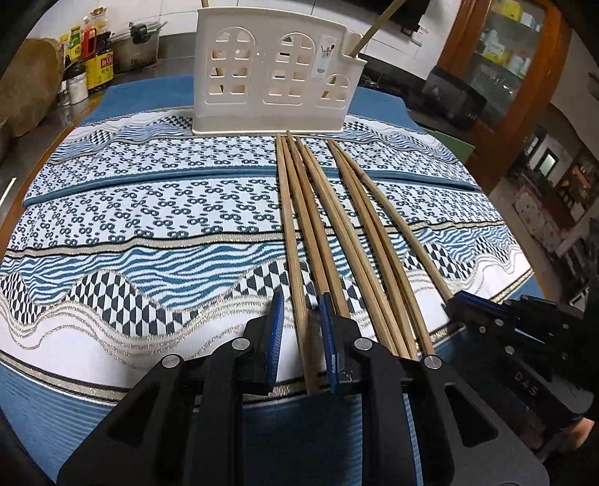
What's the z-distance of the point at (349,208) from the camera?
196 millimetres
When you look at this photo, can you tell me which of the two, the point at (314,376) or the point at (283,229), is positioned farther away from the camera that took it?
the point at (283,229)
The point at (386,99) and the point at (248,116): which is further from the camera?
the point at (386,99)
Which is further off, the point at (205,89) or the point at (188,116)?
the point at (188,116)
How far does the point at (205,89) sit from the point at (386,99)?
435 millimetres
